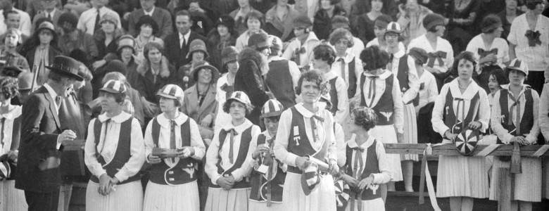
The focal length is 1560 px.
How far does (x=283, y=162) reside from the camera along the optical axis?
14781mm

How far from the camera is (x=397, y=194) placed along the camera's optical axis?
19.0 meters

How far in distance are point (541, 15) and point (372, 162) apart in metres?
8.07

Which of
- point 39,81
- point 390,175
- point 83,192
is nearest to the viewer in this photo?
point 390,175

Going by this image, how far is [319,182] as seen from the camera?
1438 centimetres

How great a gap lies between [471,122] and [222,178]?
2.90m

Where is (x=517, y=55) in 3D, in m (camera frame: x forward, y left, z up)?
(23.26, -3.63, 0.75)

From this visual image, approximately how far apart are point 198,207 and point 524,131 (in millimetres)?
3816

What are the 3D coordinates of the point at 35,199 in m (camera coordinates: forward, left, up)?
(16.59, 2.55, -1.00)

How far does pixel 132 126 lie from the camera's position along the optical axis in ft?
56.7

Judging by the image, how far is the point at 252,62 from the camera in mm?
18610

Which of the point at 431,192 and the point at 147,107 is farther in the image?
the point at 147,107

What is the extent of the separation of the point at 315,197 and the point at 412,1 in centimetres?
1162

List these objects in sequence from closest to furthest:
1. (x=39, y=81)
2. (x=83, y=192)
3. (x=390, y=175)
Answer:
(x=390, y=175) → (x=83, y=192) → (x=39, y=81)

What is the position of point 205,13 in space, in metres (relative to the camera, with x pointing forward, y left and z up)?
(27.54, 1.21, 1.64)

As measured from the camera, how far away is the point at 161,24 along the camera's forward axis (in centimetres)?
2733

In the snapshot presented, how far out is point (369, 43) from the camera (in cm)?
2416

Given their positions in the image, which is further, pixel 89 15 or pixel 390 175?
pixel 89 15

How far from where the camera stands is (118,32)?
2657 cm

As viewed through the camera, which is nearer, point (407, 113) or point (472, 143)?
point (472, 143)

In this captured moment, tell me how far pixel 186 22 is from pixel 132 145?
8794 millimetres

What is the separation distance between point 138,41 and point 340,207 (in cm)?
1010

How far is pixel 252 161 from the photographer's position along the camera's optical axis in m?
16.8
